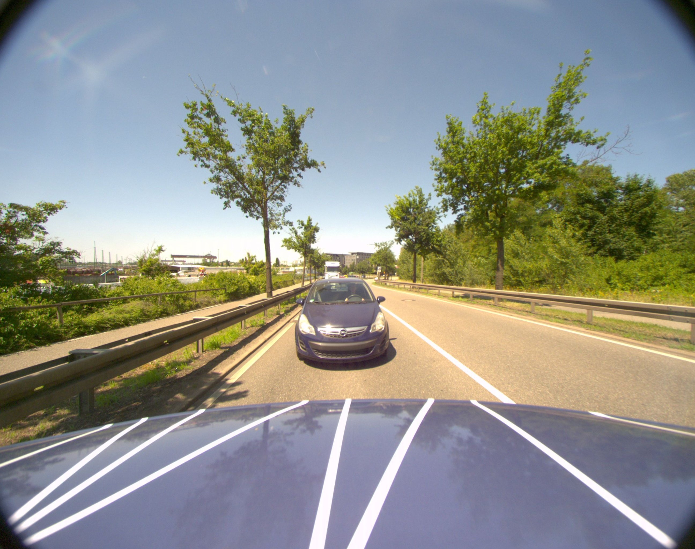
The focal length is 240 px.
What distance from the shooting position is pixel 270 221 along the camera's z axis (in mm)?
11252

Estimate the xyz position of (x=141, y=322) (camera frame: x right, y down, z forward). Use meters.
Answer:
(-6.53, 1.43, 7.70)

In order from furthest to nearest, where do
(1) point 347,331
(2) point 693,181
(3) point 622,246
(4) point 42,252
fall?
1. (2) point 693,181
2. (3) point 622,246
3. (4) point 42,252
4. (1) point 347,331

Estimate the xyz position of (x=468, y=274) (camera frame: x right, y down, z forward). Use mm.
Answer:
(13159, -280, 26781)

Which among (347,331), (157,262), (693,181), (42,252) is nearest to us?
(347,331)

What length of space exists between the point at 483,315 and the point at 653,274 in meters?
13.0

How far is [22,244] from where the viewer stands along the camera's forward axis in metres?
7.23

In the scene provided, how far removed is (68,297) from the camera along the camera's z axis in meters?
7.50

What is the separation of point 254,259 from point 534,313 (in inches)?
1053

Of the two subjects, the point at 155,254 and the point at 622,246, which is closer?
the point at 155,254

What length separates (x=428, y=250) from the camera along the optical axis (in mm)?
24725

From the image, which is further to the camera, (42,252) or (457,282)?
(457,282)

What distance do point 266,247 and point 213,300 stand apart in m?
4.69

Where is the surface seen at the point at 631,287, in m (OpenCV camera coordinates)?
(16.92, 0.61, 14.63)

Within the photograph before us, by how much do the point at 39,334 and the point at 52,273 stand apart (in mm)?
2546

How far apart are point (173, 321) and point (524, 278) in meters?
23.6

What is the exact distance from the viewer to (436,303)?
518 inches

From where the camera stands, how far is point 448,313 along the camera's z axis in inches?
390

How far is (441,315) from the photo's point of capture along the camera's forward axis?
952 cm

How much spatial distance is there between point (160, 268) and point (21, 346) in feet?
43.4

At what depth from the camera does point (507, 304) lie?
1149cm

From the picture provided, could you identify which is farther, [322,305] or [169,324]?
[169,324]

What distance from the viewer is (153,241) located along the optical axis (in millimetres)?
17125
